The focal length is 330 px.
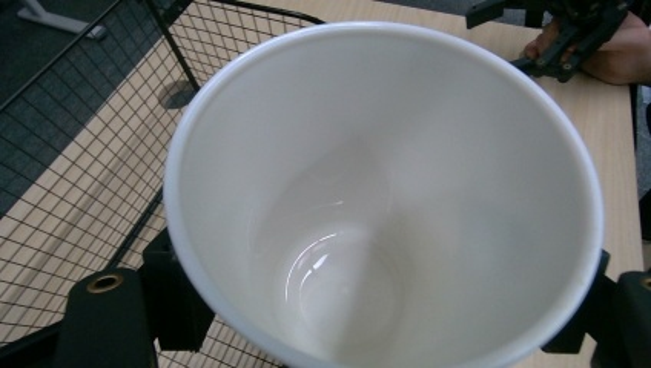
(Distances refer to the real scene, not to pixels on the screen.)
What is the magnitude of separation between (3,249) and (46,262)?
53 millimetres

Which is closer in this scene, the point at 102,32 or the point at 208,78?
the point at 208,78

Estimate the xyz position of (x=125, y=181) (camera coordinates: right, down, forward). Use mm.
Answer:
(-219, -3, 362)

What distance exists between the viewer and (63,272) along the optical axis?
31.6 cm

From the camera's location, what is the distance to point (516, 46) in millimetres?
427

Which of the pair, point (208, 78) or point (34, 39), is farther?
point (34, 39)

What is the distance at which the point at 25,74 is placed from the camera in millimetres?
1415

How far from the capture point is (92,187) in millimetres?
359

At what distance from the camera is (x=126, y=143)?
1.267ft

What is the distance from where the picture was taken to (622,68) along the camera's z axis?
367mm

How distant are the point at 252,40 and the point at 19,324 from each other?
0.403m

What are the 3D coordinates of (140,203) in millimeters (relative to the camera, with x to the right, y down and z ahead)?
(-193, 20, 346)

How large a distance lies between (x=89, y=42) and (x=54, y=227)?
5.103ft

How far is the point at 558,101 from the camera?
0.382 m

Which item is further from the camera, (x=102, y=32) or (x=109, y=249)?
(x=102, y=32)

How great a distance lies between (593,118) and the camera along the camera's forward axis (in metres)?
0.367

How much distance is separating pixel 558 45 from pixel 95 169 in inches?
19.44

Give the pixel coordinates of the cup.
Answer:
[384, 200]
